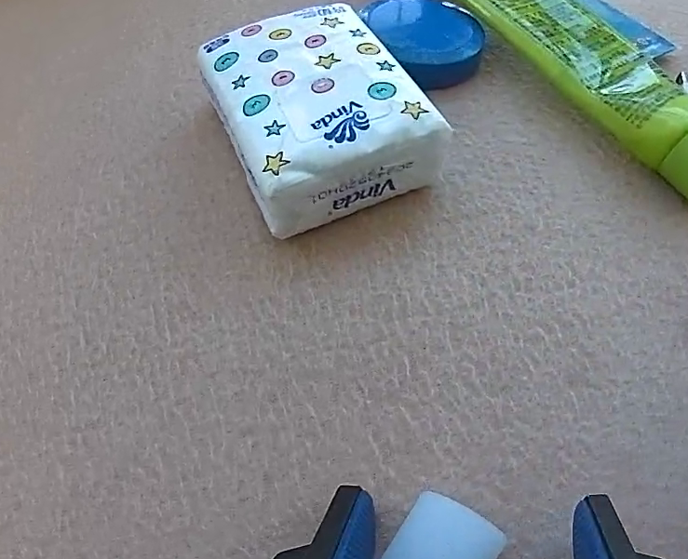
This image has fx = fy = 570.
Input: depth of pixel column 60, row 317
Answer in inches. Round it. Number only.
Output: 6
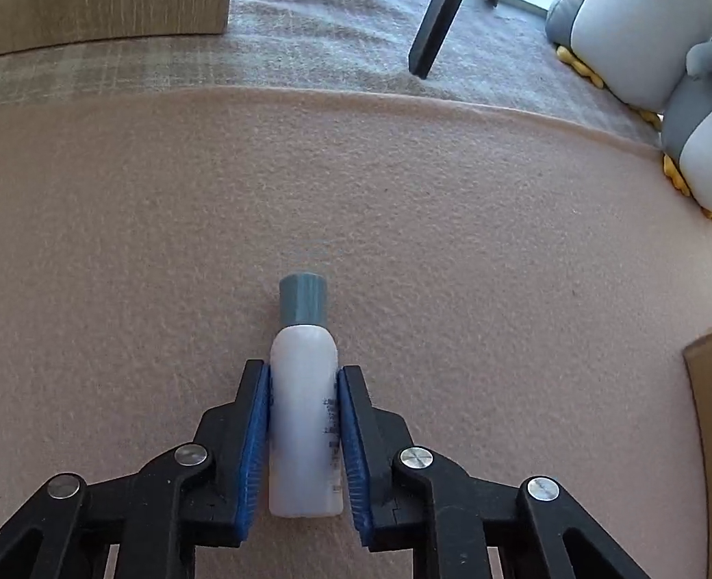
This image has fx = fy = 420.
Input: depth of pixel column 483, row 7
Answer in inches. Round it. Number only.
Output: 12
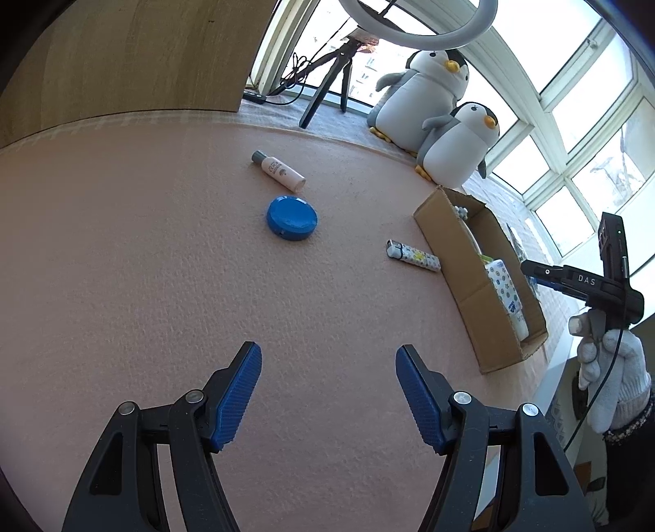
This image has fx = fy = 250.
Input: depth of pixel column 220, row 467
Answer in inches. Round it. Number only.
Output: 5
